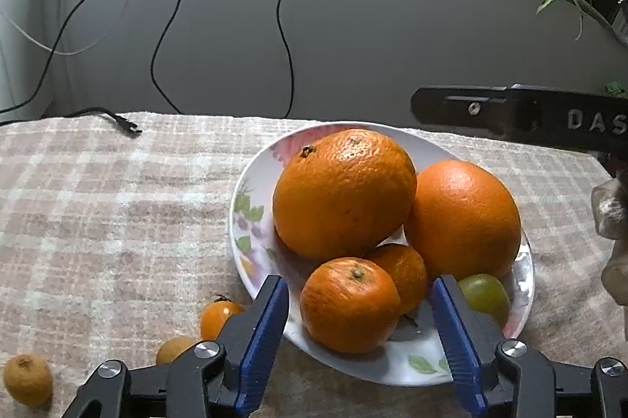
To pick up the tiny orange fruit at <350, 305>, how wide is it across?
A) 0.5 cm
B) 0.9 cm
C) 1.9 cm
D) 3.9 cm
D)
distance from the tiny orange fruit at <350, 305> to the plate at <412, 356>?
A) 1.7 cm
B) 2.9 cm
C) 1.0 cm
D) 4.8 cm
D)
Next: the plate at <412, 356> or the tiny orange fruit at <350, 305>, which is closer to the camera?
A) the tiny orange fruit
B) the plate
A)
